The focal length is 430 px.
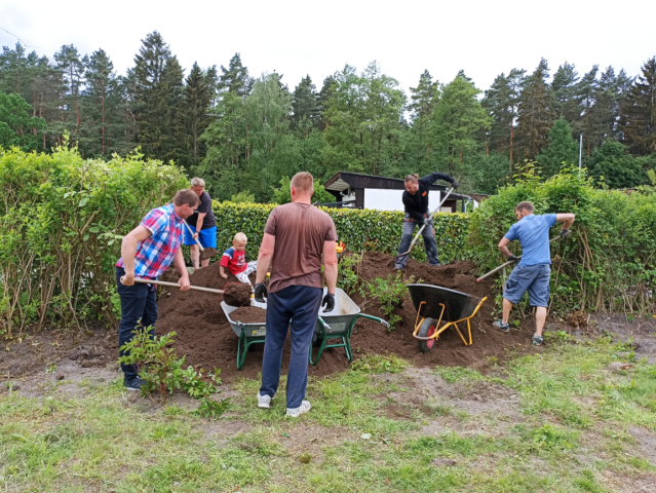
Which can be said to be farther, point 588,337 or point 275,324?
point 588,337

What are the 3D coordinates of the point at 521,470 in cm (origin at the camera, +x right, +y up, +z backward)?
(121, -140, -272)

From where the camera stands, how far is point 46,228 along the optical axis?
16.7ft

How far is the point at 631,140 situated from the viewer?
45625mm

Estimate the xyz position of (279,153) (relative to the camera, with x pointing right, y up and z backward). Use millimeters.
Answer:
(-4076, 7848, -36688)

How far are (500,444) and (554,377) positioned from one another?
5.49 feet

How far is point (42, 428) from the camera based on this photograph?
10.3 feet

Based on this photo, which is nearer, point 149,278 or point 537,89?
point 149,278

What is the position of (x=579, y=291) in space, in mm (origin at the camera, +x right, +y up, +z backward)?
(3685, -654, -6363)

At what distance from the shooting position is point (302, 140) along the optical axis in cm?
4272

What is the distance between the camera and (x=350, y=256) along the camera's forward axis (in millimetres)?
6367

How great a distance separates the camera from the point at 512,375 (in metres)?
4.42

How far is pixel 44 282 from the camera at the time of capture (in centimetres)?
541

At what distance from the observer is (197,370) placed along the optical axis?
4.18 metres

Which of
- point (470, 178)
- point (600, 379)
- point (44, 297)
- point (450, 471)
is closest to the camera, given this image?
point (450, 471)

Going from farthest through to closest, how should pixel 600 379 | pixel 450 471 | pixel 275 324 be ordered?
pixel 600 379 → pixel 275 324 → pixel 450 471

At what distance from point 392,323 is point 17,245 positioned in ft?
15.3

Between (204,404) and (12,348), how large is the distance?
289cm

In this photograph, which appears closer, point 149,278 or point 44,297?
point 149,278

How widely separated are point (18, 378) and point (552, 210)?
6.81 metres

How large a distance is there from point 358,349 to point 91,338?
3.22 metres

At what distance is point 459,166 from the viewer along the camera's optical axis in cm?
3894

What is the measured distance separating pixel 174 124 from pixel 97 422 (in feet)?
130
